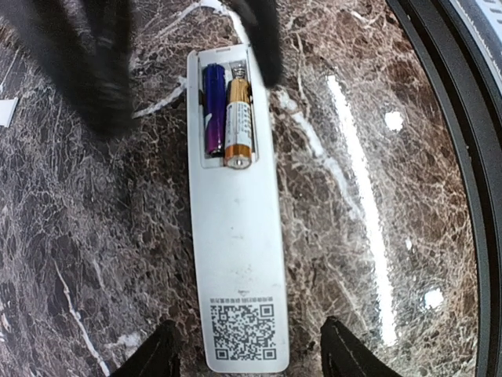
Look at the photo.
required lateral move for the purple battery	Left.
the purple battery vertical displacement from TCP boresight, wrist camera	0.081 m up.
forward gap from the gripper tips along the gripper's axis to the purple battery	0.057 m.
